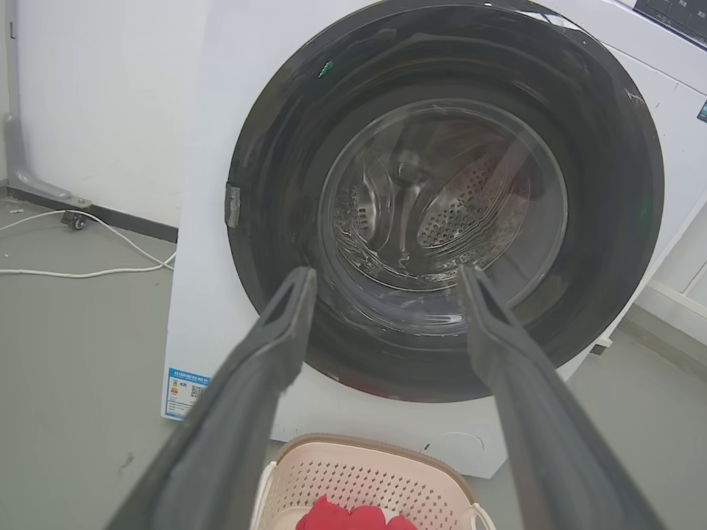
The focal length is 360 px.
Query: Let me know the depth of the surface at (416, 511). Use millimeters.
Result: 569 mm
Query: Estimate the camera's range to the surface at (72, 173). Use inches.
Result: 41.9 in
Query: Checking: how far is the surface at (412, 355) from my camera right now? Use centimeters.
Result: 50.0 cm
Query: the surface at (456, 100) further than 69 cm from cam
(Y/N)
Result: N
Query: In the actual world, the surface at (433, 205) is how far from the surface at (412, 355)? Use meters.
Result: 0.207 m
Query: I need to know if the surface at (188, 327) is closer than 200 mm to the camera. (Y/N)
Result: N
